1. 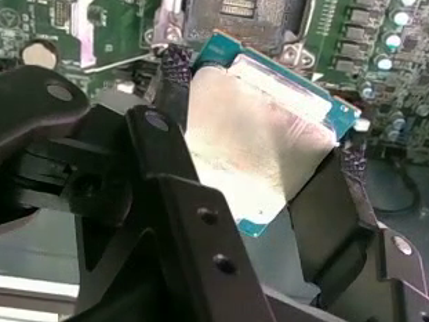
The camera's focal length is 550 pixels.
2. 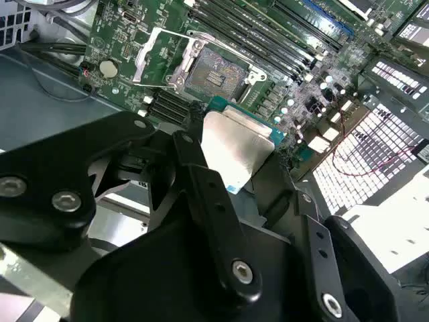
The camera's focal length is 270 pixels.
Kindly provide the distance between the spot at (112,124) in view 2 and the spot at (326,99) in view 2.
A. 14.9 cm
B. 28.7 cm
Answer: B
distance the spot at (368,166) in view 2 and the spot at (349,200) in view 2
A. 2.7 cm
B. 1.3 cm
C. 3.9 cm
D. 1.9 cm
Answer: C
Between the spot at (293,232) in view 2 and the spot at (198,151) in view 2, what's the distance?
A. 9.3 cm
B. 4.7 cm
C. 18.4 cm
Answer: B
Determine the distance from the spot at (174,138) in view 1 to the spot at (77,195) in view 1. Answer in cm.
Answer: 2.2 cm
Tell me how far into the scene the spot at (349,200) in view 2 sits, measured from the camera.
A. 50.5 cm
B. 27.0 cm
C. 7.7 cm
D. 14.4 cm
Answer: B
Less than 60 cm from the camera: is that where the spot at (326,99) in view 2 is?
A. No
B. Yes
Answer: B
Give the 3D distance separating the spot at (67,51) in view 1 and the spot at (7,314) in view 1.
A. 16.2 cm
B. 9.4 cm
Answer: A
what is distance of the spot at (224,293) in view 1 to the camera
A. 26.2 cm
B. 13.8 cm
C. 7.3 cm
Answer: C
